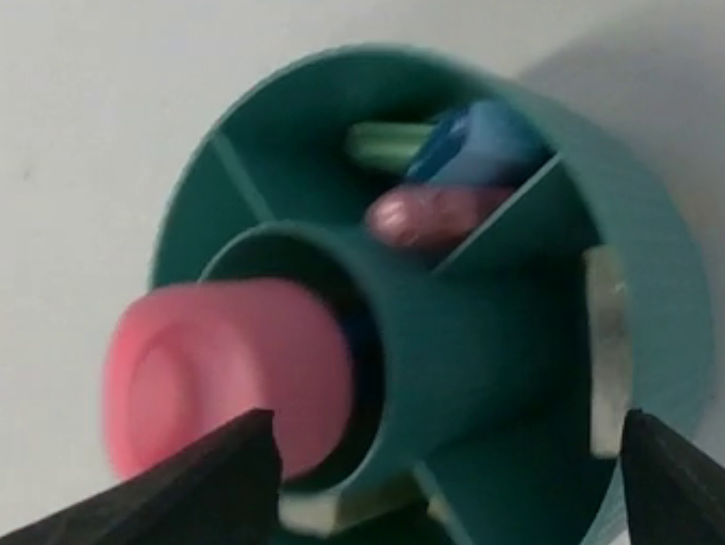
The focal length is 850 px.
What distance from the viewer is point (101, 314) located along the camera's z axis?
42.3 cm

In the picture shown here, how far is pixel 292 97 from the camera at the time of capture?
0.231 metres

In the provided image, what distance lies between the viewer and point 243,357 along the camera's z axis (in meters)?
0.155

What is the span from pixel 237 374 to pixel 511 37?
0.179m

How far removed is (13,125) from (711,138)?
0.359 meters

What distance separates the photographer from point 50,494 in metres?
0.454

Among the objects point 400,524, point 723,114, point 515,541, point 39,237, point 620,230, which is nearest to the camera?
point 620,230

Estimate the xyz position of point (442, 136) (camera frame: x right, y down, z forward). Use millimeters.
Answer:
(19, -31, 192)

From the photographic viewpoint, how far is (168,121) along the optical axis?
15.38 inches

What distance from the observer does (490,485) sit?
0.679ft

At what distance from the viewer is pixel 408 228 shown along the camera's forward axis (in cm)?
18.1

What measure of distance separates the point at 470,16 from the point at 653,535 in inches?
8.62

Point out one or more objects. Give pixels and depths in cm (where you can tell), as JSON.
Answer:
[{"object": "off-white eraser", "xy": [605, 352]}, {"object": "tub", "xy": [659, 277], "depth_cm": 18.8}, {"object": "pink cap", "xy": [222, 378], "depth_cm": 15.4}]

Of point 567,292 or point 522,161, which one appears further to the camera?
point 567,292

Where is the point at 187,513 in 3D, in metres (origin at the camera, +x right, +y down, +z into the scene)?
(-0.021, 0.030, 0.106)

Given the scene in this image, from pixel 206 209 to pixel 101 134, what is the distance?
19.1cm

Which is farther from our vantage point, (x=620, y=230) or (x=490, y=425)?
(x=490, y=425)

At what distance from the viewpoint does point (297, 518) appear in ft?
0.781
